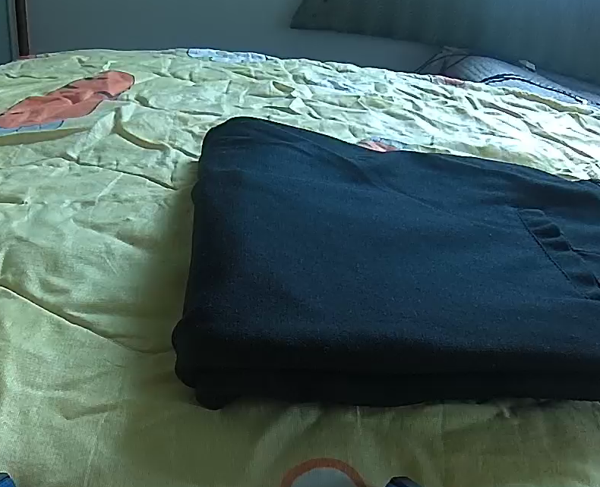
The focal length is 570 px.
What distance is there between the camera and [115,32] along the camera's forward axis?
1.419 meters

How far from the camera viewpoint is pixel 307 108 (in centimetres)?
51.3

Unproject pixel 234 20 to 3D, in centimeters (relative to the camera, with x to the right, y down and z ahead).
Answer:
(-15.2, -59.6, 140.9)

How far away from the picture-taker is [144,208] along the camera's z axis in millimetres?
284

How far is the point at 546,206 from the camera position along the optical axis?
0.287m

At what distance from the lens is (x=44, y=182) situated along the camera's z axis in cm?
30.6

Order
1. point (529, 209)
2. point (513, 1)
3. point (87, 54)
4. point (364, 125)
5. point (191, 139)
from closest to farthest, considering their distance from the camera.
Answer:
point (529, 209), point (191, 139), point (364, 125), point (87, 54), point (513, 1)

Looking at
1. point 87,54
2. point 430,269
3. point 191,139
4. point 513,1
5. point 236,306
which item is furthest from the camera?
point 513,1

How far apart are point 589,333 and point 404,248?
0.078m

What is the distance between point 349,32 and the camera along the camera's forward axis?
1.404 meters

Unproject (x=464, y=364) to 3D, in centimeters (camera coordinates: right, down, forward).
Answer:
(5.1, 3.5, 16.6)

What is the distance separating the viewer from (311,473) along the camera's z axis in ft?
0.491

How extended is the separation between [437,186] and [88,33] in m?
1.411

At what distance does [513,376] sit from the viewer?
0.174 m

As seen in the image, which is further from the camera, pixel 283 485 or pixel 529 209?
pixel 529 209

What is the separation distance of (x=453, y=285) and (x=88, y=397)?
0.432ft

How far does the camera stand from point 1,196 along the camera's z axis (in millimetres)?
287

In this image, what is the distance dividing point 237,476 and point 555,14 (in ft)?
5.117

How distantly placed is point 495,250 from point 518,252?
0.039 feet

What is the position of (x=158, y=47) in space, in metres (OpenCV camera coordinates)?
(-0.362, -0.546, 1.447)

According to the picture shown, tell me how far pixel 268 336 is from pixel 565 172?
386mm

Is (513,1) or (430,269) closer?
(430,269)
